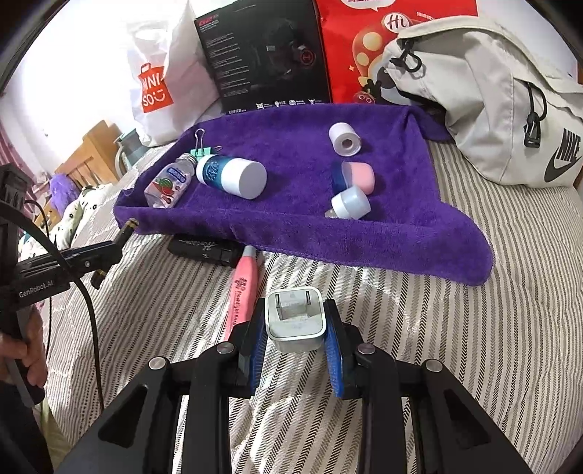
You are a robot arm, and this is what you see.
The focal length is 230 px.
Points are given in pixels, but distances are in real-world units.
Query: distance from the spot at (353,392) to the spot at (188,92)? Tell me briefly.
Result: Somewhere around 0.461 m.
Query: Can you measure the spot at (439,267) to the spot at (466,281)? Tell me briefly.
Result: 0.026 m
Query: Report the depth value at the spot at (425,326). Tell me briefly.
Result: 0.111 m.
